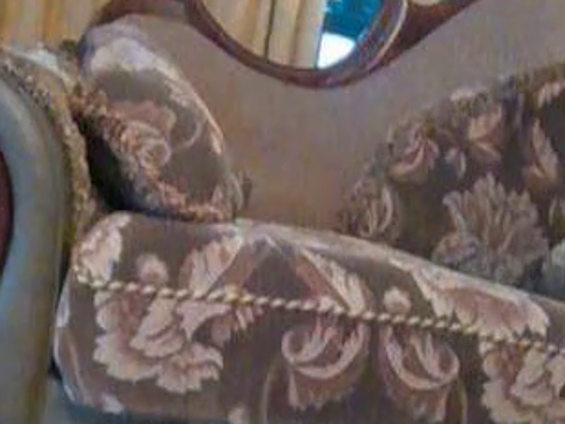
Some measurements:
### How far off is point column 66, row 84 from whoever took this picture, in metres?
0.965 m.

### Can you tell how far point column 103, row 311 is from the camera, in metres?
0.834 m.

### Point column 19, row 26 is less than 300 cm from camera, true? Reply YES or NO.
YES.

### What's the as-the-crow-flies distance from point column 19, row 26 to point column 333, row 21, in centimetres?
118.0 cm.

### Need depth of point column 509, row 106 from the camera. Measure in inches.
65.2 in.

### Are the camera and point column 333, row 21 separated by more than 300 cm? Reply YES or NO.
NO.

